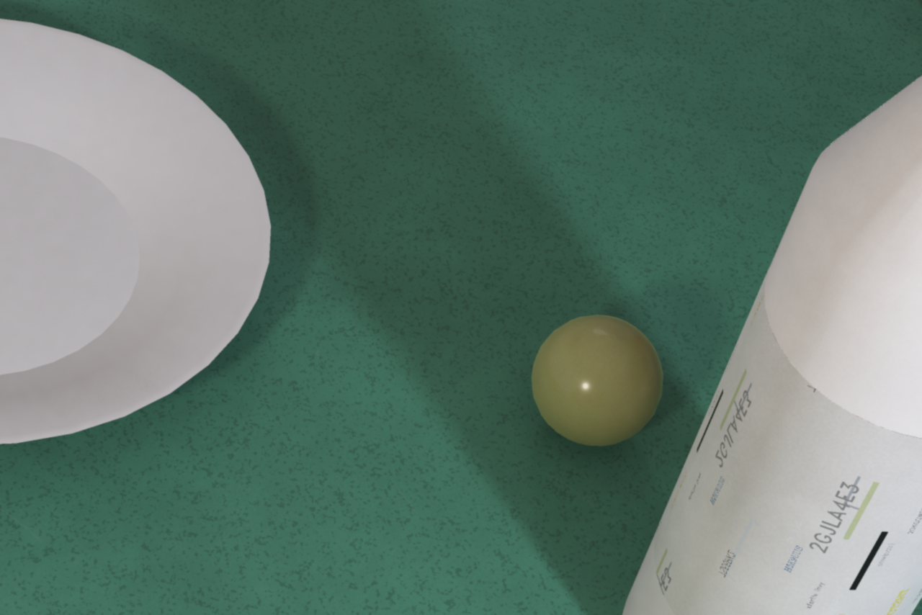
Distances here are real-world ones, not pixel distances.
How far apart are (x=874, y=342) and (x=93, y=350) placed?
277 millimetres

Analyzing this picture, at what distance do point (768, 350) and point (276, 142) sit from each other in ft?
0.926

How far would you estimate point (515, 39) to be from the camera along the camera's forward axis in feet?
2.676

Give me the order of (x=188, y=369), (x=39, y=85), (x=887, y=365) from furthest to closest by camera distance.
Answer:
(x=39, y=85)
(x=188, y=369)
(x=887, y=365)

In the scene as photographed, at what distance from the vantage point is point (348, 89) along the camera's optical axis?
77.6 cm

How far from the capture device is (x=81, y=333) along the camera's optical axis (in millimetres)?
664

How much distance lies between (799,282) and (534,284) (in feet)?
0.761

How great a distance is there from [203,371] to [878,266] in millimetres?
266

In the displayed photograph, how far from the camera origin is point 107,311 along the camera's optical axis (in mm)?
672

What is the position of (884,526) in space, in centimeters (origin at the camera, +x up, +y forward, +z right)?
(-5.6, 52.5, 10.8)

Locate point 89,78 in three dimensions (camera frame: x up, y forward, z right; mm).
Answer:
(81, 728, -132)

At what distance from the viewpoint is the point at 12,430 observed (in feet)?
2.005

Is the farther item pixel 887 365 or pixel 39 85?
pixel 39 85

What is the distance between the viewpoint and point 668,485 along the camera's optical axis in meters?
0.673

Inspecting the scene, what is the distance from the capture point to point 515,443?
0.672m

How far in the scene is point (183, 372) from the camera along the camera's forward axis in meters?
0.637

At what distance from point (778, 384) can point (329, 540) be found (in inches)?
6.90

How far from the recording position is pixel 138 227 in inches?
27.56

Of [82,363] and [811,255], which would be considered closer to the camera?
[811,255]

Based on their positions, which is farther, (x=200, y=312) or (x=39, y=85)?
(x=39, y=85)

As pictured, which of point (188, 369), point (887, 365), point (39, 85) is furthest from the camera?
point (39, 85)

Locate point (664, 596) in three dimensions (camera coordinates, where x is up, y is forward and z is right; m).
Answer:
(-0.083, 0.591, 0.059)

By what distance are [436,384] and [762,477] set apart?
0.573 feet
